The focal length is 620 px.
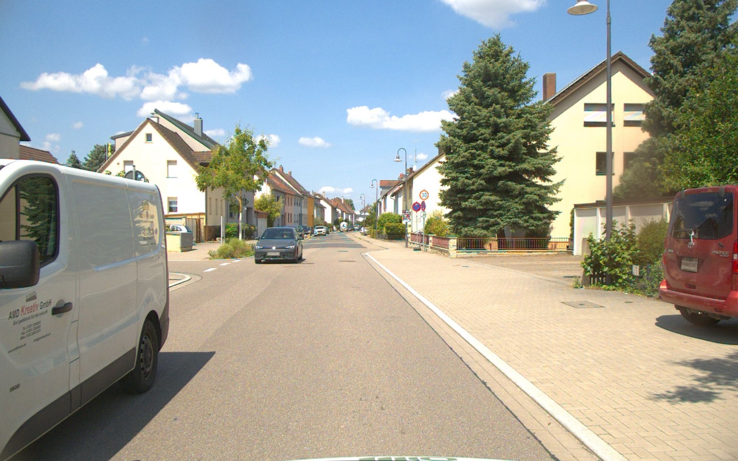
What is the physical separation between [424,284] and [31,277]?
13.8 meters

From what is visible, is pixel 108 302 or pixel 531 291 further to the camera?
pixel 531 291

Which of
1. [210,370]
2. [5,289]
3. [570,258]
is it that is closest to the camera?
[5,289]

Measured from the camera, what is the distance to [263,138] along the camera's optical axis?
3511 cm

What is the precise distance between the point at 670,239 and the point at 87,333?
7940 millimetres

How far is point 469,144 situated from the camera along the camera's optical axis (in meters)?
31.0

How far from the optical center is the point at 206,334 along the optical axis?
8.94m

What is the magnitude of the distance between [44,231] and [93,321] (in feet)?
2.44

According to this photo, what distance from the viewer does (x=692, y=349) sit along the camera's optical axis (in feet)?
24.6

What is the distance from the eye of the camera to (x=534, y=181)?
3236cm

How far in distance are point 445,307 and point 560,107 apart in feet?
91.7

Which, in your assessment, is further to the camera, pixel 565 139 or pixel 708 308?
pixel 565 139

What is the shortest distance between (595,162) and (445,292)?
25.8 meters

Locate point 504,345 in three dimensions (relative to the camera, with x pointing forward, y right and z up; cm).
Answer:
(806, 168, -147)

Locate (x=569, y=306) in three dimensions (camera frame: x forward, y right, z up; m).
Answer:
(11.54, 3.61, -1.41)

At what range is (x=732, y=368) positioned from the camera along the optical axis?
648 cm

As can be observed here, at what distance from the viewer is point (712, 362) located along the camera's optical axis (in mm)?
6742

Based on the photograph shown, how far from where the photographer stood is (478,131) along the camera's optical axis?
1217 inches

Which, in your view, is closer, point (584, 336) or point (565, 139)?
point (584, 336)

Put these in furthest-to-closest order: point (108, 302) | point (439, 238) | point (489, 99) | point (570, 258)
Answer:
1. point (439, 238)
2. point (489, 99)
3. point (570, 258)
4. point (108, 302)

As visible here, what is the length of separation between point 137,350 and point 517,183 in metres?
27.7

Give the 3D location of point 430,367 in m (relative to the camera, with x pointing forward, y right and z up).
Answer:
(6.94, 0.62, -1.50)

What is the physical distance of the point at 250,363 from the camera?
702 centimetres
